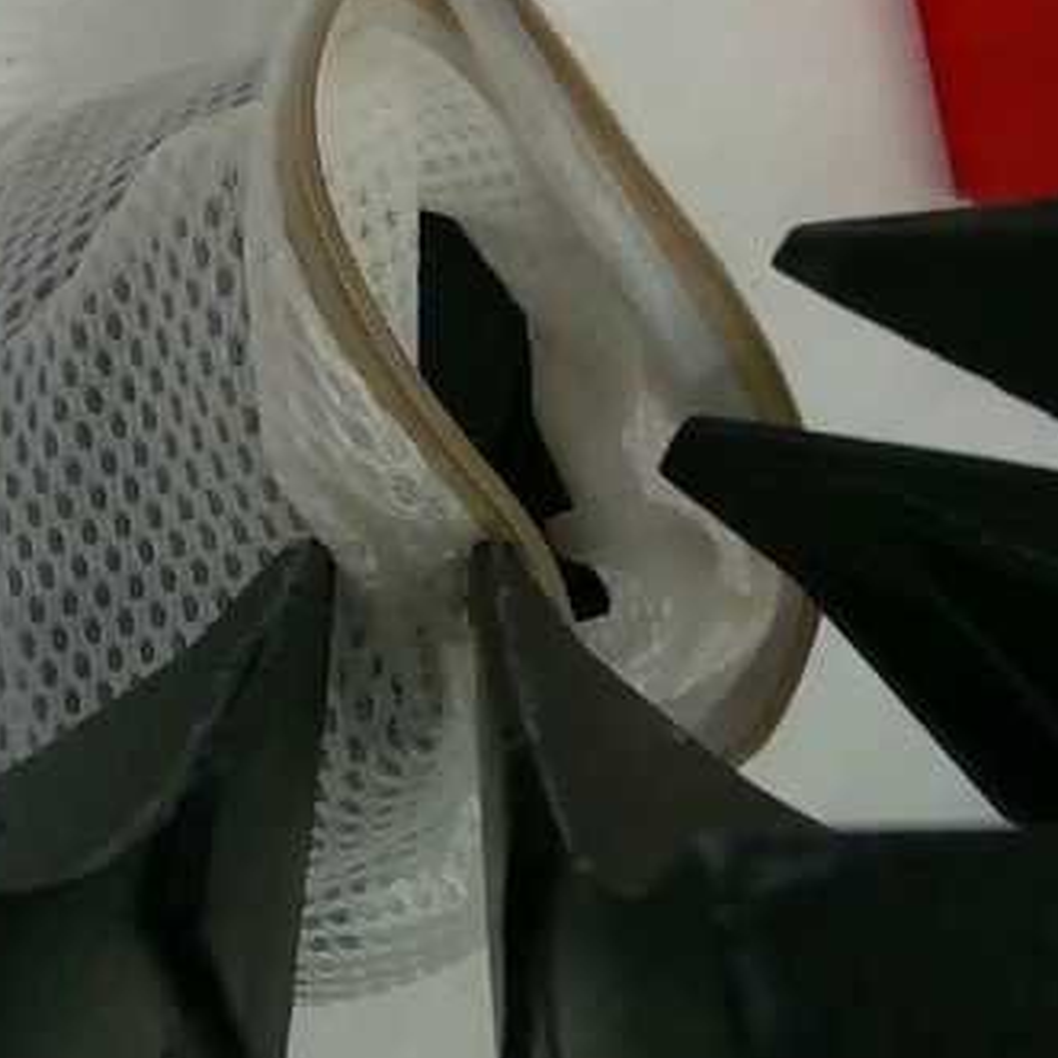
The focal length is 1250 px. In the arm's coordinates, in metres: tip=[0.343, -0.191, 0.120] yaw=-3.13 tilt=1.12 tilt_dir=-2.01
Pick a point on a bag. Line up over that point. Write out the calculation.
Bag: at (165, 363)
Going straight down, the gripper lands at: (419, 556)
Error right in the picture ≈ -0.018 m
Error up in the picture ≈ 0.024 m
Picture right, in the arm's axes = (cos(yaw), sin(yaw)) = (cos(-3.13), sin(-3.13)) = (-1.000, -0.012)
Picture up, in the arm's axes = (-sin(yaw), cos(yaw)) = (0.012, -1.000)
Move = error right * picture right + error up * picture up = -0.018 * (-1.000, -0.012) + 0.024 * (0.012, -1.000) = (0.018, -0.024) m
Goal = tip + move = (0.343, -0.191) + (0.018, -0.024) = (0.361, -0.215) m
Distance to move = sqrt(0.018^2 + (-0.024)^2) = 0.030 m
Lined up already (within 0.02 m)? 0.030 >= 0.02, so no
